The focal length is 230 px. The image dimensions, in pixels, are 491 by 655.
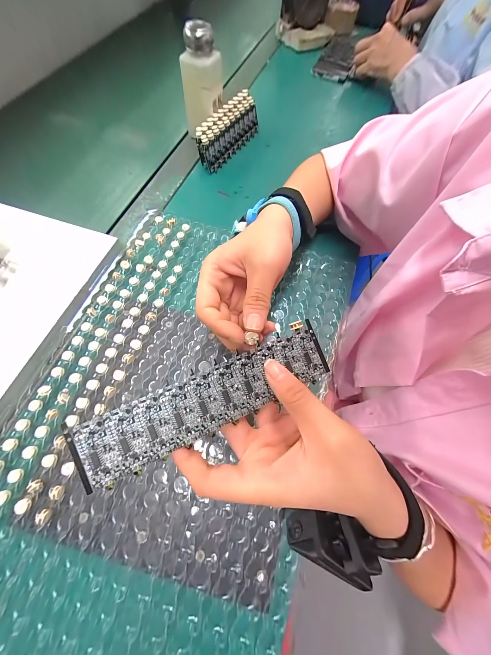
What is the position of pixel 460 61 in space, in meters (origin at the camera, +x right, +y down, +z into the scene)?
(0.413, -0.509, 0.432)

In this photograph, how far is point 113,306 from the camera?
10.50 inches

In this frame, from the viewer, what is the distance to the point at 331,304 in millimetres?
286

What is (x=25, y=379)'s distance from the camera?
9.08 inches

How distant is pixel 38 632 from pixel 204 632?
12.1cm

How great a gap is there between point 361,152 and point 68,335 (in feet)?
1.237

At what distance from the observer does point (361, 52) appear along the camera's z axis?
1.681 feet

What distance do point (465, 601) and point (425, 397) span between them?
0.143m

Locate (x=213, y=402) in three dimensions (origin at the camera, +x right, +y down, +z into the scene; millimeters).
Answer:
(-20, 47, 143)

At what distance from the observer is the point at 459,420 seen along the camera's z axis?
6.53 inches

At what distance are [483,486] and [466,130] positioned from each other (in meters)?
0.237

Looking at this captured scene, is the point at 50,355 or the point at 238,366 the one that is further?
the point at 50,355

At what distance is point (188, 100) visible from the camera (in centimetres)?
34.8

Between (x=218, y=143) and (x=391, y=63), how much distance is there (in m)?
0.467

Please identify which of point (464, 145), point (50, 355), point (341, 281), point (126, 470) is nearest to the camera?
point (126, 470)

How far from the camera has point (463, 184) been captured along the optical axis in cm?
16.3

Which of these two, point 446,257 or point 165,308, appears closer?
point 446,257

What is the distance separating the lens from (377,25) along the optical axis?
0.761m

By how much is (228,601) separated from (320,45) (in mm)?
1056

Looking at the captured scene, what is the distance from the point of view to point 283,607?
17.4 centimetres

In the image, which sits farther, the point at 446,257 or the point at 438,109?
the point at 438,109

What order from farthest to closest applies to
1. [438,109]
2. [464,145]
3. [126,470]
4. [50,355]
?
[50,355], [438,109], [464,145], [126,470]

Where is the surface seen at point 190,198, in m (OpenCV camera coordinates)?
(-0.088, -0.206, 0.360)
